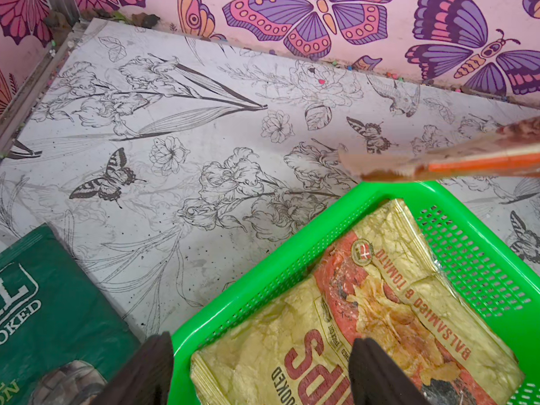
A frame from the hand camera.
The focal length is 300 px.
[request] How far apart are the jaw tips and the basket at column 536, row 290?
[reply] about 35.0 centimetres
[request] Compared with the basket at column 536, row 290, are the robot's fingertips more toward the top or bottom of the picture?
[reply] bottom
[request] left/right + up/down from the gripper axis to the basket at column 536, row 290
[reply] 27.6 centimetres right, 14.2 centimetres down
